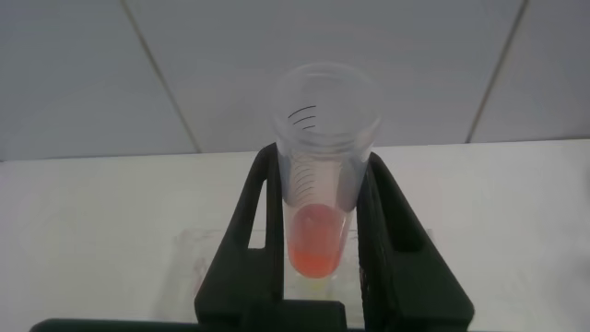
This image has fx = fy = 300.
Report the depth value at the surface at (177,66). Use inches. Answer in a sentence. Seen from the camera, the surface at (177,66) lies at a depth of 14.0 in.
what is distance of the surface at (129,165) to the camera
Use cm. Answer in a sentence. The distance between the lens and the surface at (129,165) is 47.7 cm.
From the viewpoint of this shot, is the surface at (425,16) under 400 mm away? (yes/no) yes
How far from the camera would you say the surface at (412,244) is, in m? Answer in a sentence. The surface at (412,244) sits 0.080 m from the camera.
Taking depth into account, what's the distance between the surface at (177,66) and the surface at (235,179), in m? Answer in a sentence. Measured point to point, the surface at (177,66) and the surface at (235,179) are 0.164 m apart.
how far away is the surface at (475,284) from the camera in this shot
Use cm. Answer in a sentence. In this image, the depth of the surface at (475,284) is roughly 29.8 cm.
